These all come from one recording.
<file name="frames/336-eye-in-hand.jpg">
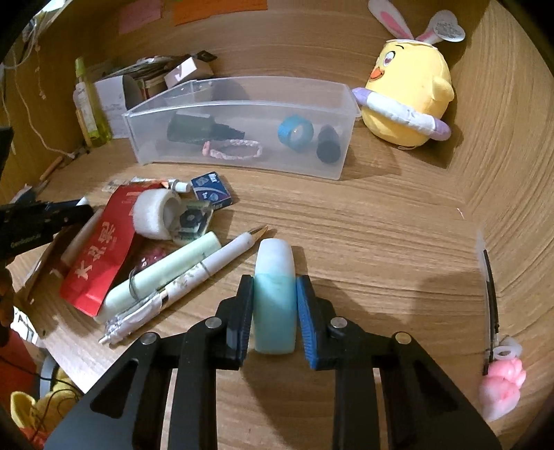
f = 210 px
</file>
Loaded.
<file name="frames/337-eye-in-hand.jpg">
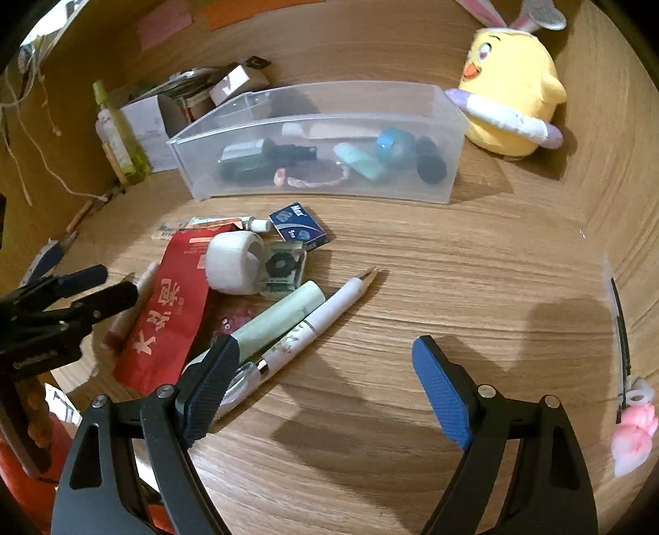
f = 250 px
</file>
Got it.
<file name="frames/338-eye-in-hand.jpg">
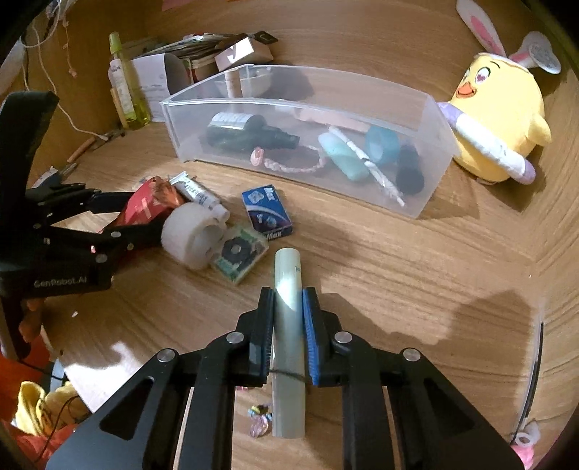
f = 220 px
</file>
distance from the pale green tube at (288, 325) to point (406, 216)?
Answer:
About 13.5 cm apart.
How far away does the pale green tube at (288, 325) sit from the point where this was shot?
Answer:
Roughly 10.3 cm from the viewpoint.
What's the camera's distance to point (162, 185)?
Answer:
About 16.5 cm.
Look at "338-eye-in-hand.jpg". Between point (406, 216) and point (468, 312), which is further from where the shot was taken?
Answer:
Point (406, 216) is further.
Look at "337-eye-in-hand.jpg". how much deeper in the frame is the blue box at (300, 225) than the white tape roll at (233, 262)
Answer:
That's about 5.0 cm.
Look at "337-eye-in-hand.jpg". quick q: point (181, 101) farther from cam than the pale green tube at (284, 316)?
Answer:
Yes
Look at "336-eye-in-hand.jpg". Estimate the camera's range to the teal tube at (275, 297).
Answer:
Somewhere near 10.7 cm.
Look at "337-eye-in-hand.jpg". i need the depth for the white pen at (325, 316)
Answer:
Somewhere near 13.1 cm.
